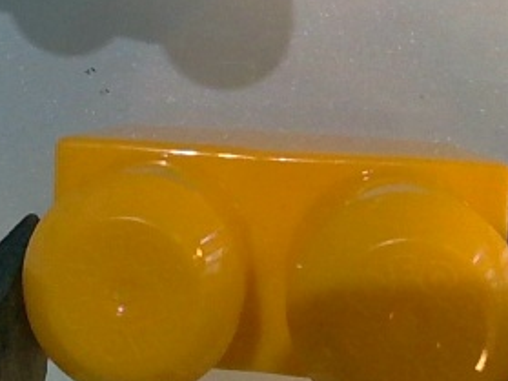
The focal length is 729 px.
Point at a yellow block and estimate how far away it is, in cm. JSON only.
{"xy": [277, 190], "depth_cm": 9.5}
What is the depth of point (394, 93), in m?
0.140
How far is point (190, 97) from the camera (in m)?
0.145
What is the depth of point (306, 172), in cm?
9.5
